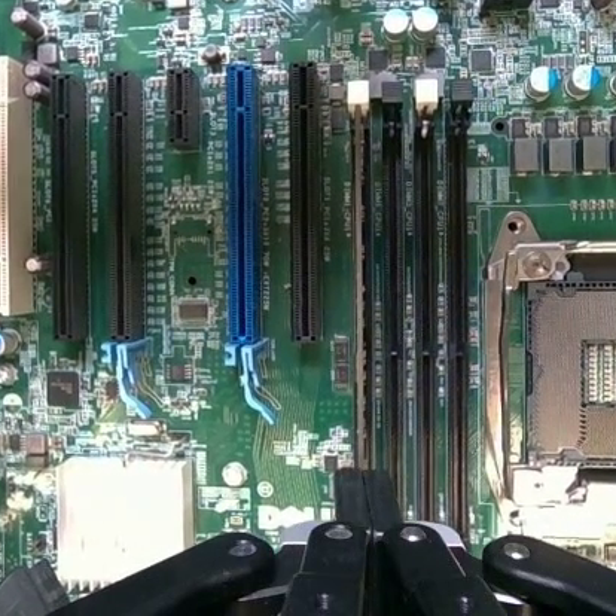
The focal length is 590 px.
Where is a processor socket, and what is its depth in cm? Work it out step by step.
Pixel: (613, 365)
Opposite edges: (609, 241), (614, 525)
Size in the image = √((614 - 609)² + (525 - 241)²) = 284 px
Actual size ≈ 8.7 cm
Distance = focal length × actual size / size in the image = 590 × 8.7 / 284 = 18.1 cm
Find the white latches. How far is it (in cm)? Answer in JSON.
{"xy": [357, 92], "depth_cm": 17.7}
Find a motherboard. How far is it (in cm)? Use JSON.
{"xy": [200, 273], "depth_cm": 20.2}
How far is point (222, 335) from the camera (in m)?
0.201
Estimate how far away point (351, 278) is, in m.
0.195
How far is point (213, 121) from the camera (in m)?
0.201
